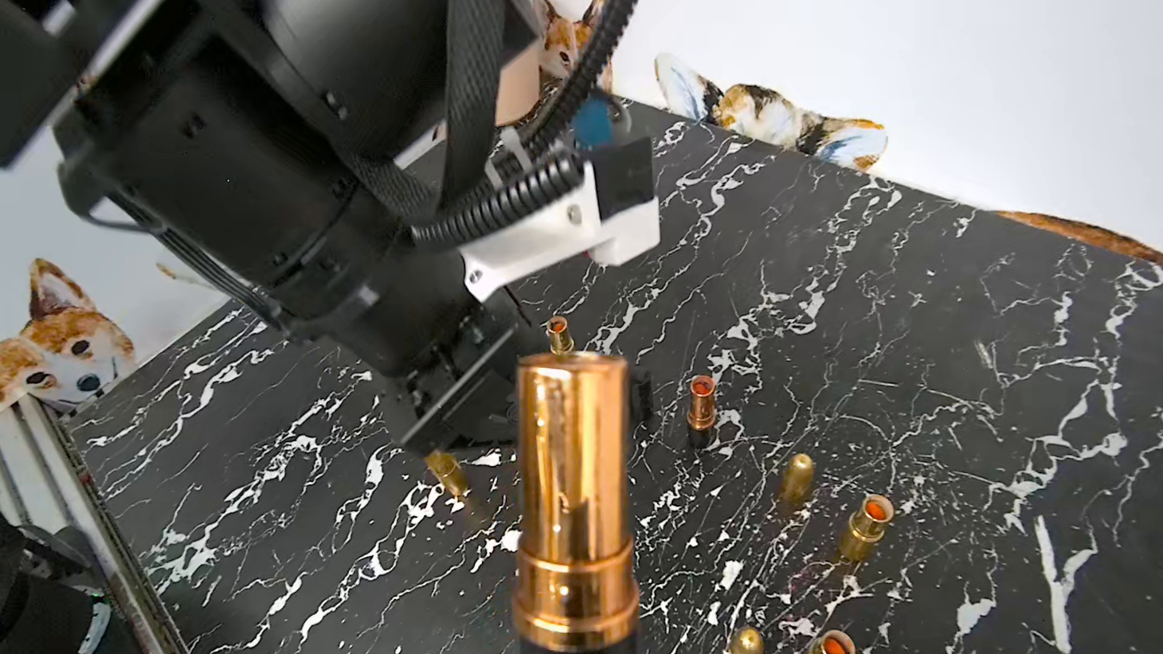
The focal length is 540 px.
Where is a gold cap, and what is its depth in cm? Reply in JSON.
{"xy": [573, 593], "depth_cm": 7.2}
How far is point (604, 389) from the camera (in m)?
0.069
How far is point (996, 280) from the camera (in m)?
0.452
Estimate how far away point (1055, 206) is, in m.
0.484
